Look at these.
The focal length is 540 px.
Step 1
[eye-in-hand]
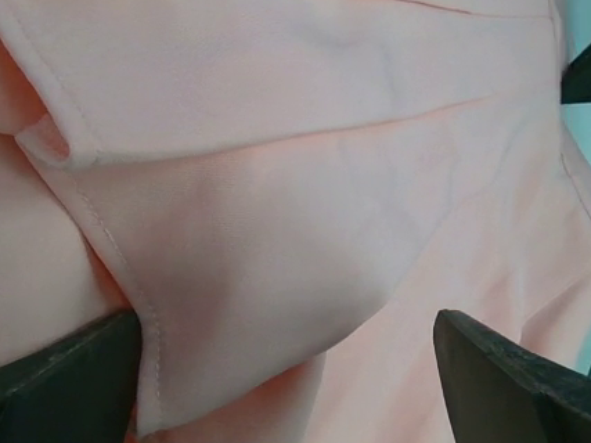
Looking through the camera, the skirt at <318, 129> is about 0.173 metres away.
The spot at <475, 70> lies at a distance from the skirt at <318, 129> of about 0.145 metres.
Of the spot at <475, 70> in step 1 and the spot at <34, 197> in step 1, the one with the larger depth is the spot at <475, 70> in step 1.
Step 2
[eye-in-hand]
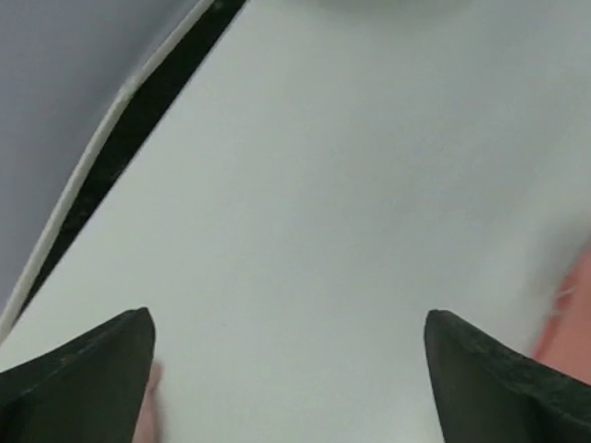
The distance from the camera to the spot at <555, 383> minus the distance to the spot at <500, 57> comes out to -0.389 metres.
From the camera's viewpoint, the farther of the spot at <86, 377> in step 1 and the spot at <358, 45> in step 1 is the spot at <358, 45> in step 1.
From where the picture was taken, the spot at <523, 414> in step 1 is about 0.086 metres away.
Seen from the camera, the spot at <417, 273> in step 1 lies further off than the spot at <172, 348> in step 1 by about 0.103 metres.
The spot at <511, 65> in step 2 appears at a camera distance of 0.470 metres.
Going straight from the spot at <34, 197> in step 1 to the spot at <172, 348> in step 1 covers 0.048 metres.
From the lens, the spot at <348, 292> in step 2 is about 0.447 metres away.
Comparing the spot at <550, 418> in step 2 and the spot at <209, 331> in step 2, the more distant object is the spot at <209, 331> in step 2.
